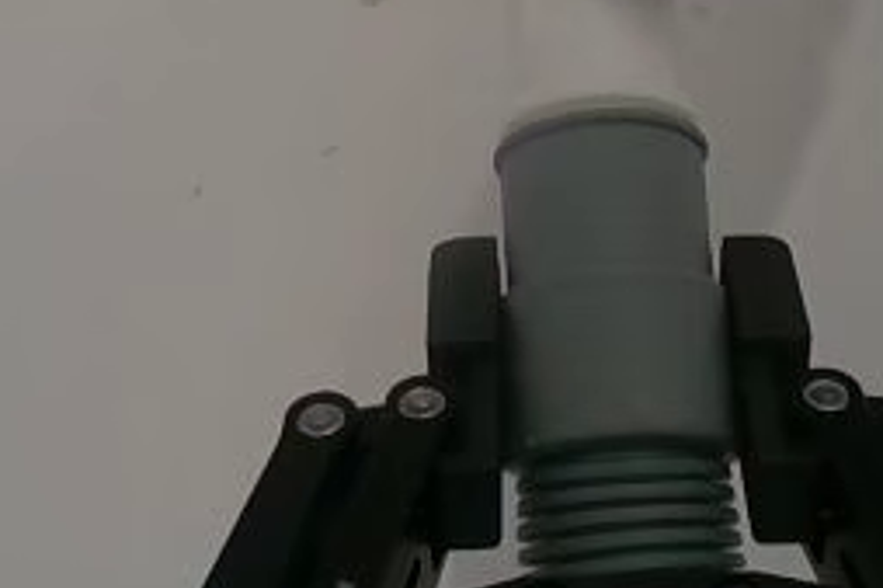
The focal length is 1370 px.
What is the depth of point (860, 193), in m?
0.204
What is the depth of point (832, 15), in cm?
21.6
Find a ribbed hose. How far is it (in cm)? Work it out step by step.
Position in the image: (603, 509)
Endpoints: (518, 515), (733, 504)
Apparent size = sqrt((733 - 518)^2 + (515 - 504)^2) = 215 px
Real size: about 2.2 cm
Distance from the camera = focal length * real size / apparent size = 1370 * 2.2 / 215 = 14.0 cm
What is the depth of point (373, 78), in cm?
23.5
